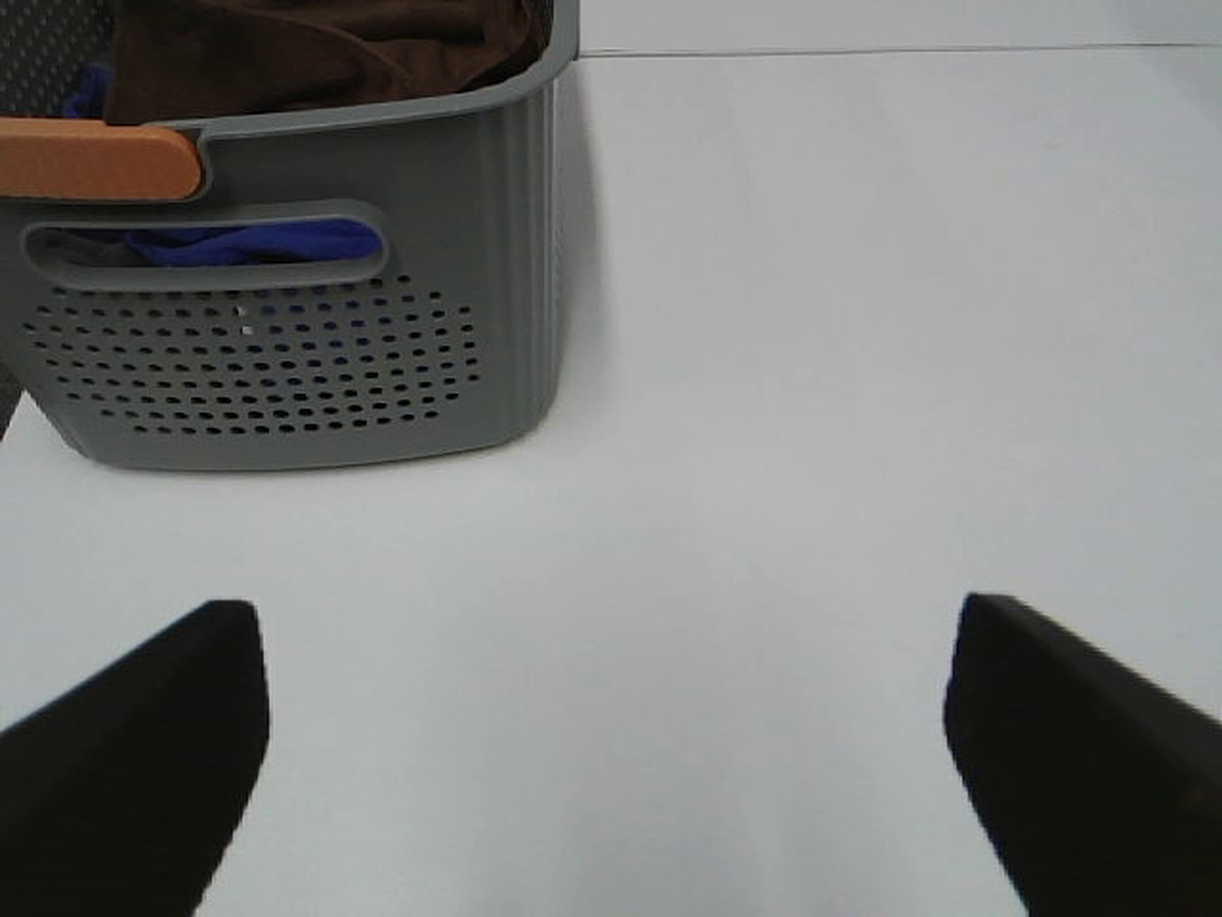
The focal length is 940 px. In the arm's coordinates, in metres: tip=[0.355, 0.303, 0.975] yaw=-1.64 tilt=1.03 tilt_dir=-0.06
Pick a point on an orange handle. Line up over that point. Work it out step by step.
Orange handle: pixel (94, 163)
Going straight down, the gripper lands: below the image
Offset right in the image ≈ -0.156 m
Offset up in the image ≈ 0.192 m
Image right, in the arm's axes = (cos(yaw), sin(yaw)) = (cos(-1.64), sin(-1.64)) = (-0.069, -0.998)
Image up, in the arm's axes = (-sin(yaw), cos(yaw)) = (0.998, -0.069)
Move = offset right × image right + offset up × image up = -0.156 × (-0.069, -0.998) + 0.192 × (0.998, -0.069) = (0.202, 0.142) m
Target = tip + move = (0.355, 0.303) + (0.202, 0.142) = (0.557, 0.445) m
Distance to move = √(0.202² + 0.142²) = 0.247 m
Already lined up (within 0.02 m)? 0.247 ≥ 0.02, so no
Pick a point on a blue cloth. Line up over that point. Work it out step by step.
Blue cloth: pixel (247, 245)
Going straight down, the gripper lands: below the image
Offset right in the image ≈ -0.130 m
Offset up in the image ≈ 0.216 m
Image right, in the arm's axes = (cos(yaw), sin(yaw)) = (cos(-1.64), sin(-1.64)) = (-0.069, -0.998)
Image up, in the arm's axes = (-sin(yaw), cos(yaw)) = (0.998, -0.069)
Move = offset right × image right + offset up × image up = -0.130 × (-0.069, -0.998) + 0.216 × (0.998, -0.069) = (0.225, 0.115) m
Target = tip + move = (0.355, 0.303) + (0.225, 0.115) = (0.580, 0.418) m
Distance to move = √(0.225² + 0.115²) = 0.253 m
Already lined up (within 0.02 m)? 0.253 ≥ 0.02, so no
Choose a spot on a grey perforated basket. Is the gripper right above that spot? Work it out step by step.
Grey perforated basket: pixel (287, 342)
Going straight down, the gripper lands: below the image
Offset right in the image ≈ -0.123 m
Offset up in the image ≈ 0.202 m
Image right, in the arm's axes = (cos(yaw), sin(yaw)) = (cos(-1.64), sin(-1.64)) = (-0.069, -0.998)
Image up, in the arm's axes = (-sin(yaw), cos(yaw)) = (0.998, -0.069)
Move = offset right × image right + offset up × image up = -0.123 × (-0.069, -0.998) + 0.202 × (0.998, -0.069) = (0.210, 0.109) m
Target = tip + move = (0.355, 0.303) + (0.210, 0.109) = (0.565, 0.412) m
Distance to move = √(0.210² + 0.109²) = 0.237 m
Lined up (within 0.02 m)? 0.237 ≥ 0.02, so no
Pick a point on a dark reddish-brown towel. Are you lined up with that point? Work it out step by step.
Dark reddish-brown towel: pixel (325, 41)
Going straight down, the gripper lands: below the image
Offset right in the image ≈ -0.131 m
Offset up in the image ≈ 0.365 m
Image right, in the arm's axes = (cos(yaw), sin(yaw)) = (cos(-1.64), sin(-1.64)) = (-0.069, -0.998)
Image up, in the arm's axes = (-sin(yaw), cos(yaw)) = (0.998, -0.069)
Move = offset right × image right + offset up × image up = -0.131 × (-0.069, -0.998) + 0.365 × (0.998, -0.069) = (0.373, 0.106) m
Target = tip + move = (0.355, 0.303) + (0.373, 0.106) = (0.728, 0.409) m
Distance to move = √(0.373² + 0.106²) = 0.388 m
Lined up (within 0.02 m)? 0.388 ≥ 0.02, so no
